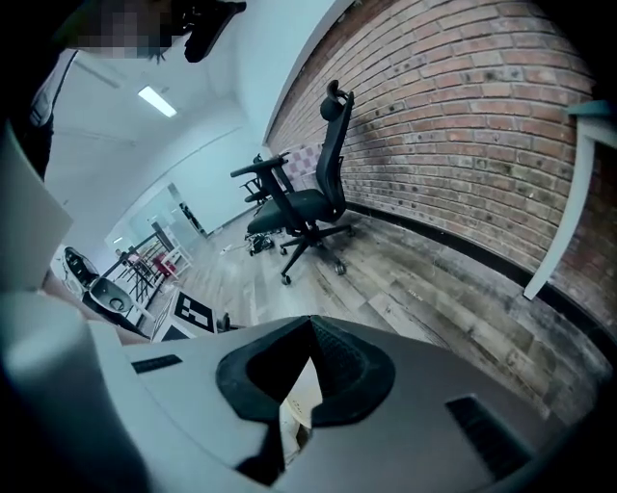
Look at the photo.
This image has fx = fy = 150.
Q: How much greater is the camera distance to point (256, 248) than to point (295, 279)? (in m)
A: 0.57 m
Q: How much greater is the camera distance to point (191, 202) than to point (300, 117)? (in m)
A: 1.69 m
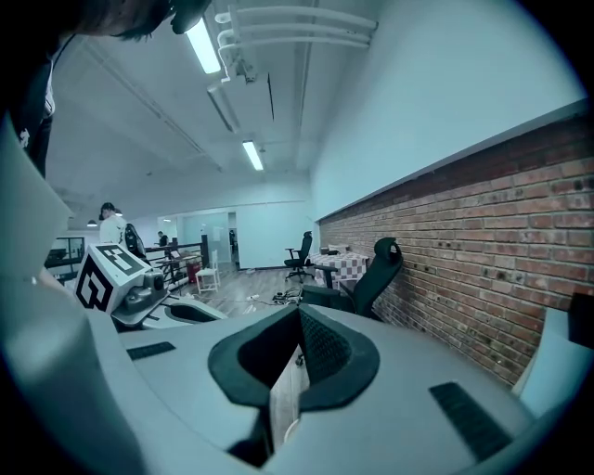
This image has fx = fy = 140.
Q: How much greater is the camera distance to point (309, 183) than to point (300, 290)? (in m)
A: 1.72 m
Q: How much greater is the camera distance to point (193, 194) than to point (424, 193)? (in m)
A: 3.14 m
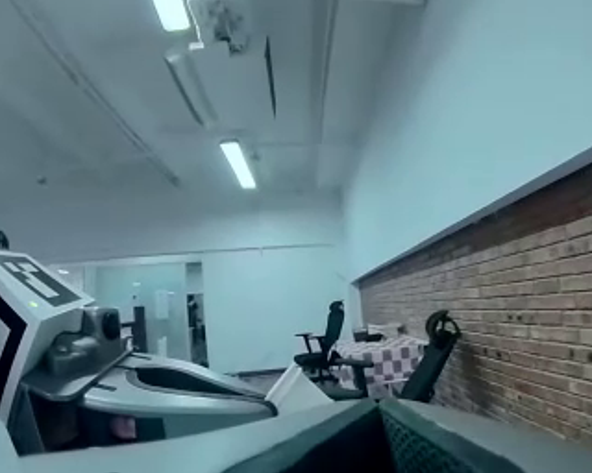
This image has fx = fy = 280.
Q: How much greater is the camera distance to point (411, 324) than to point (463, 176)? (in m)
A: 1.02 m
Q: How much greater is the camera distance to point (261, 315) than to point (502, 375)? (in m)
A: 3.55 m
